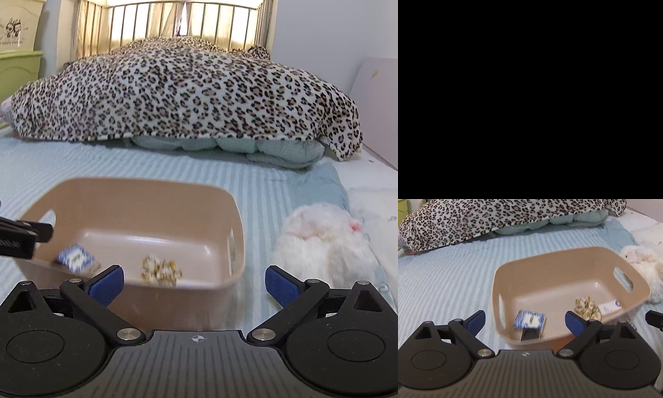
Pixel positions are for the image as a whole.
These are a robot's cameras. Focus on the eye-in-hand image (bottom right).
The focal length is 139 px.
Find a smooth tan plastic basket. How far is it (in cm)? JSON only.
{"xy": [586, 254], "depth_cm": 33.2}
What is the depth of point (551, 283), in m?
0.365
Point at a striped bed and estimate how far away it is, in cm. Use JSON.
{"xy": [432, 284], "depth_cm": 43.6}
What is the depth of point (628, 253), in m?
0.364
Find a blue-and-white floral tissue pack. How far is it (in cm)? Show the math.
Pixel: (529, 321)
Edge pixels: (516, 317), (544, 324)
Apparent span = sqrt((544 - 516)^2 + (324 - 317)^2) = 29 px
Real span: about 6.4 cm
Depth = focal length * real span / apparent span = 139 * 6.4 / 29 = 30.7 cm
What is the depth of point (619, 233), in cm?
57.5
